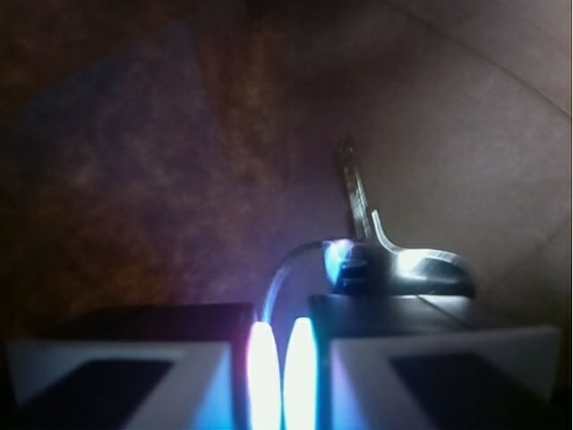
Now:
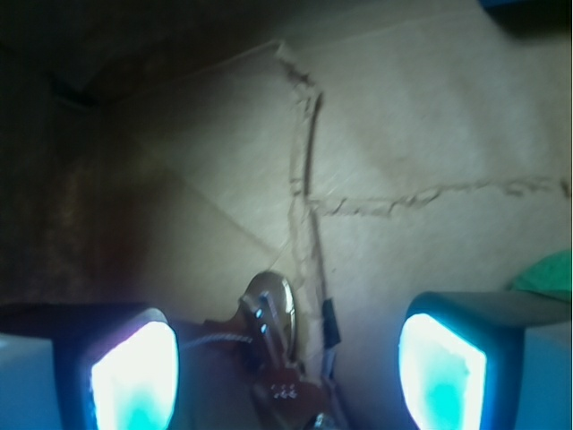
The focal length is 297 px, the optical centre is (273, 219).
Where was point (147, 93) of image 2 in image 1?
out of view
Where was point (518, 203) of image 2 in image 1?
out of view
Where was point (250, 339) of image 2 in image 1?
moved
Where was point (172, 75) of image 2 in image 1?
out of view
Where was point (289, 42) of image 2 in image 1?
out of view
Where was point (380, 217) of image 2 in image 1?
out of view
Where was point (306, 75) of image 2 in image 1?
out of view
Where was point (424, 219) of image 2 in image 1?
out of view
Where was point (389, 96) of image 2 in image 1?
out of view
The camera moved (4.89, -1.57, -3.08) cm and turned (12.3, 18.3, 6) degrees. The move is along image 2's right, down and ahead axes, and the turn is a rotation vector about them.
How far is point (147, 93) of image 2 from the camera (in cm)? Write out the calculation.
In image 1: out of view, so can't triangulate
Depth ≈ 12.5 cm
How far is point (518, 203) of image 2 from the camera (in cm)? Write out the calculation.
In image 1: out of view, so can't triangulate
Depth ≈ 8.5 cm
